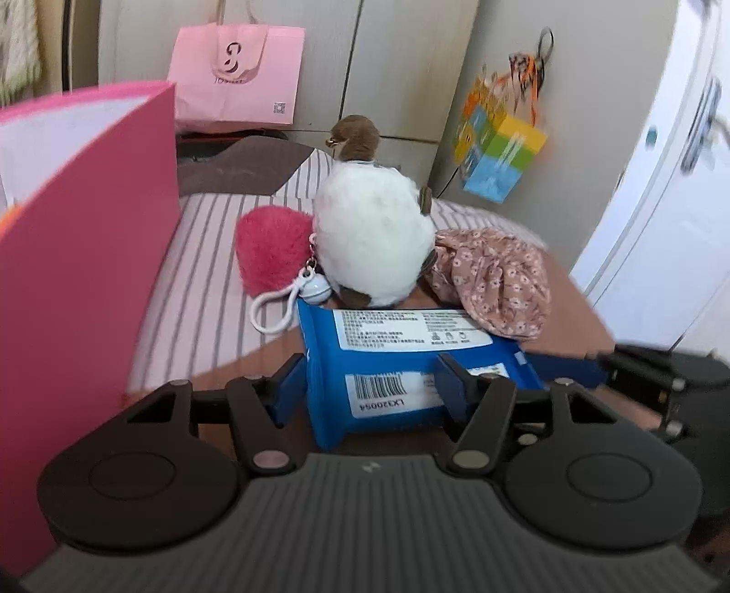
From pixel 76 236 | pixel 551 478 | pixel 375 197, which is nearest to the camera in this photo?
pixel 551 478

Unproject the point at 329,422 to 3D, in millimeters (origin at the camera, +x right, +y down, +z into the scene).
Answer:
(-17, 60, 136)

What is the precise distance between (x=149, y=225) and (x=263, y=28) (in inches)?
27.69

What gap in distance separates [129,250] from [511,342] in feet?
0.701

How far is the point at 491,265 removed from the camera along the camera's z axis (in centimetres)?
19.6

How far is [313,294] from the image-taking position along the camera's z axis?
19.1 cm

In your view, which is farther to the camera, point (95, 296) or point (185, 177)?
point (185, 177)

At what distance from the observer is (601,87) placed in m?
0.437

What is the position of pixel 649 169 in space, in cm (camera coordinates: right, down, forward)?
(49.7, -19.7, 42.0)

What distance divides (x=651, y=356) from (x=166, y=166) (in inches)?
12.55

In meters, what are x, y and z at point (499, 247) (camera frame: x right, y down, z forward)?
(0.088, -0.023, 0.215)

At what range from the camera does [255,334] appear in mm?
178

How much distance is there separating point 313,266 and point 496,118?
1.907 feet

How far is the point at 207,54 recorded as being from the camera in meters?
0.578

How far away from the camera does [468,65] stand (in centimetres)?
85.4

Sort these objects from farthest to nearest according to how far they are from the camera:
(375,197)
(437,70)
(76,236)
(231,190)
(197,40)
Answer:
(437,70), (197,40), (231,190), (375,197), (76,236)

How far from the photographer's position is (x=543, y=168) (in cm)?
61.4

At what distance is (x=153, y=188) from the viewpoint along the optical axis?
0.169m

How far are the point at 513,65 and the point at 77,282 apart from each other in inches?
31.86

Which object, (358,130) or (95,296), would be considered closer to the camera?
(95,296)

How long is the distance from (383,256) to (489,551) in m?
0.146

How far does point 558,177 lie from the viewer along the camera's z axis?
0.577m
